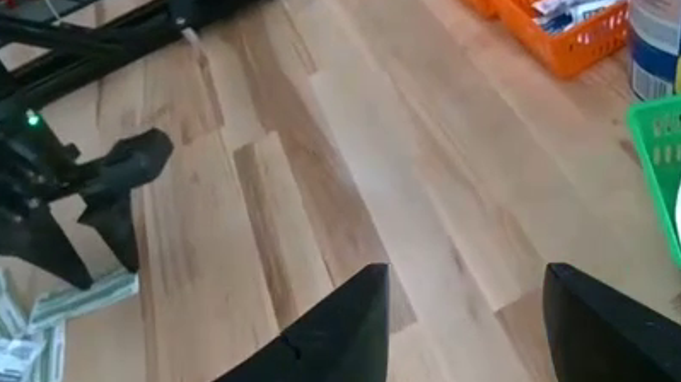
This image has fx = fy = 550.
What distance is the point at x=494, y=166 from the camera at, in m?
Around 0.392 metres.

how far away is the point at x=292, y=92 from the point at x=93, y=48
Answer in m.
Around 0.264 metres.

Which is nearest the camera out of the point at x=436, y=254 and the point at x=292, y=92?
The point at x=436, y=254.

What's the range from the camera to the point at x=241, y=106, in m?
Around 0.542 metres.

I want to know how far the point at x=93, y=48 is from the camera. Answer in m.
Around 0.647 metres.

Distance of the point at x=222, y=142 from the lens, in m?
Around 0.521 metres.

Estimate how far from the lens the point at x=586, y=89 is. Answer in m.
Around 0.400 metres.

